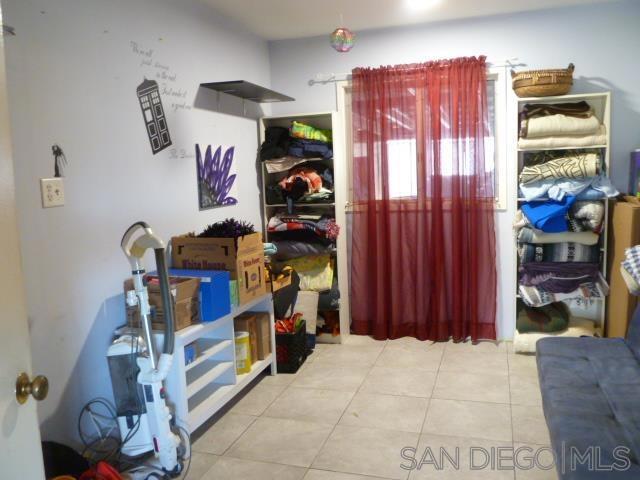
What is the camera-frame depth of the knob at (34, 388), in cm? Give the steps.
Edge pixels: (15, 388), (49, 388)
True span across the line of sight: about 6.6 cm
Apparent span = 49 - 15 = 34 px
Focal length: about 520 px
Distance = focal length * true span / apparent span = 520 * 6.6 / 34 = 100.9 cm
